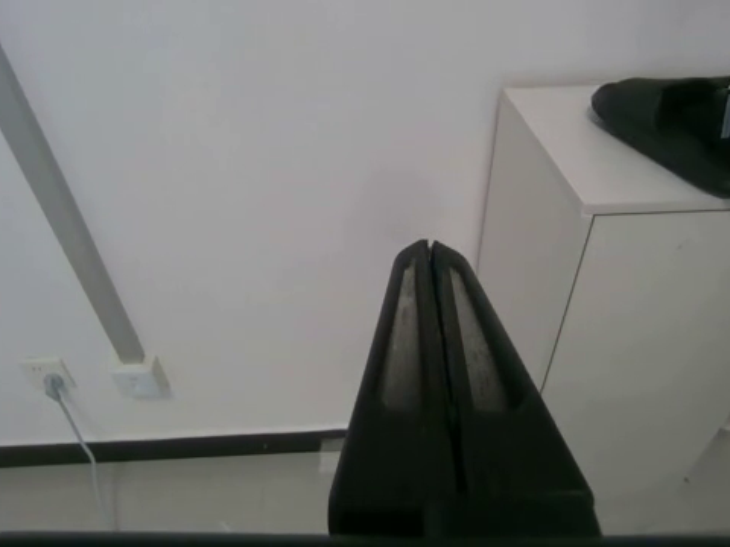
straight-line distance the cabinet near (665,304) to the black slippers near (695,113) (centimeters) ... 15.1
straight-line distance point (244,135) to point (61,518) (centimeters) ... 74.5
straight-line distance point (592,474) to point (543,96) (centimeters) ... 42.8
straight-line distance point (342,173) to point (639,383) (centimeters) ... 38.1
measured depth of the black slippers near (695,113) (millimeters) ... 369
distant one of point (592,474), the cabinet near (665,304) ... point (592,474)
